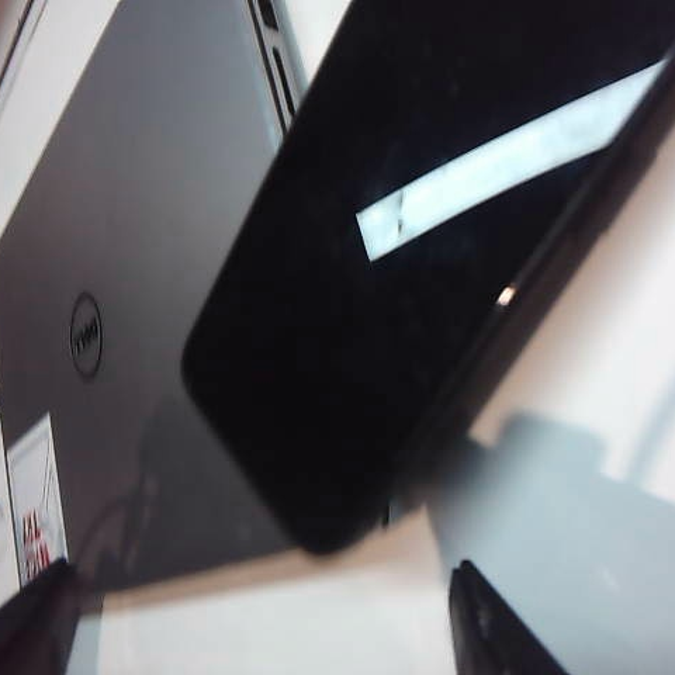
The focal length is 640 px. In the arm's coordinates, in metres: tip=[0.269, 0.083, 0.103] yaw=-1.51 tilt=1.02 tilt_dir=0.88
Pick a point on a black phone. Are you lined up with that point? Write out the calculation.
Black phone: pixel (467, 137)
Going straight down, the gripper lands at: (543, 522)
Offset right in the image ~ -0.005 m
Offset up in the image ~ 0.083 m
Image right, in the arm's axes = (cos(yaw), sin(yaw)) = (cos(-1.51), sin(-1.51)) = (0.061, -0.998)
Image up, in the arm's axes = (-sin(yaw), cos(yaw)) = (0.998, 0.061)
Move = offset right * image right + offset up * image up = -0.005 * (0.061, -0.998) + 0.083 * (0.998, 0.061) = (0.083, 0.010) m
Target = tip + move = (0.269, 0.083) + (0.083, 0.010) = (0.352, 0.093) m
Length of the move = sqrt(0.083**2 + 0.010**2) = 0.084 m
Lined up (within 0.02 m)? 0.084 >= 0.02, so no
